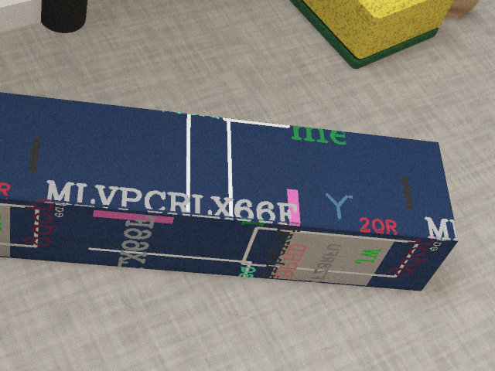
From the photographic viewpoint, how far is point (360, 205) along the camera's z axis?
324 mm

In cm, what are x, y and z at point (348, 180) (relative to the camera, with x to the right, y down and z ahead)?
(3.7, -0.2, 33.0)

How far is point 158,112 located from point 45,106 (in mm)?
41

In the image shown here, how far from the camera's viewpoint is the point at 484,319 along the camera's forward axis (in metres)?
0.354

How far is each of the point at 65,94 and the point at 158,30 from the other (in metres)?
0.059

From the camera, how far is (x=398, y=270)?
0.341 m

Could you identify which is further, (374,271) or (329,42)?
(329,42)

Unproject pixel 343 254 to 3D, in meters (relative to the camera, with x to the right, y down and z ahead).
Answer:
(0.036, 0.026, 0.331)

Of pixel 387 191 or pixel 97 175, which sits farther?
pixel 387 191

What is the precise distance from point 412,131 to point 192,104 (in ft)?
0.332

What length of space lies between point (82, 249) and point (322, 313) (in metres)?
0.093

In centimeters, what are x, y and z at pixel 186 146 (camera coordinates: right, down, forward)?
(-2.2, -1.4, 32.3)

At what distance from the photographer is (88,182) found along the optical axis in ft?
1.002

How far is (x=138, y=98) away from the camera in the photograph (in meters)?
0.384

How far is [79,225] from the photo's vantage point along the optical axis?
0.309m

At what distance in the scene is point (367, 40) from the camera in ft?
1.334

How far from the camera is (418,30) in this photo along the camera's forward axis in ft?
1.412

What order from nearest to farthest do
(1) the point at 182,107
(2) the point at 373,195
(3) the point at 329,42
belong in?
(2) the point at 373,195
(1) the point at 182,107
(3) the point at 329,42

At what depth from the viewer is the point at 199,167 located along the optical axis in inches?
12.56

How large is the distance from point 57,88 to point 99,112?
0.061 metres

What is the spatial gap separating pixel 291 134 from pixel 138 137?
0.058 metres

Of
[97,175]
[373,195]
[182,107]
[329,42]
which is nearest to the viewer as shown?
[97,175]

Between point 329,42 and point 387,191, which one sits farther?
point 329,42
